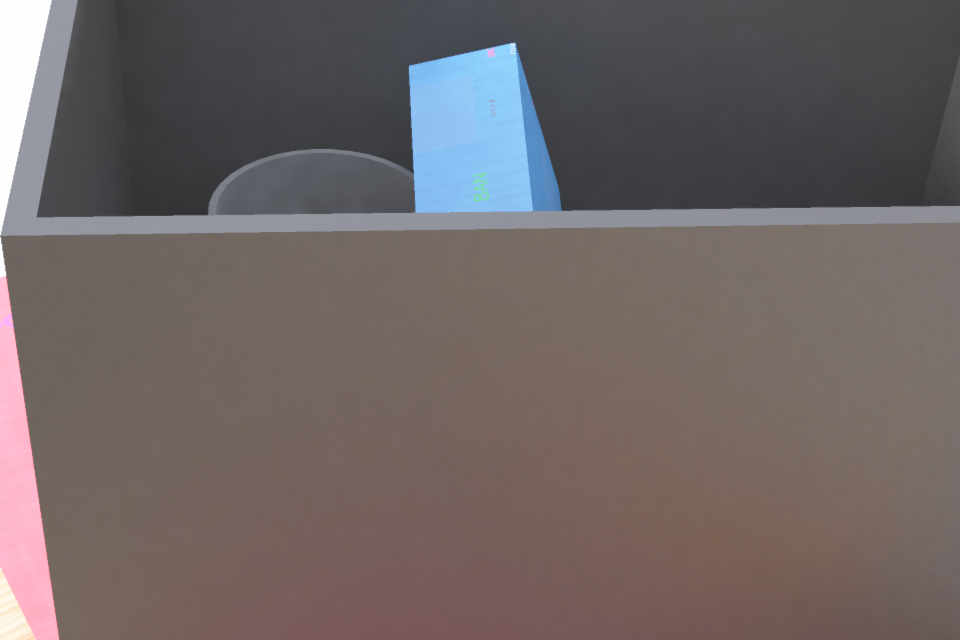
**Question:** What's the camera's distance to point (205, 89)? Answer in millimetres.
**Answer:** That's 694 mm.

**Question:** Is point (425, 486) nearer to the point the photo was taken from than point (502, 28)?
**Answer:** Yes.

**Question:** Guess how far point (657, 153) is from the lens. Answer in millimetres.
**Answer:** Around 738 mm.

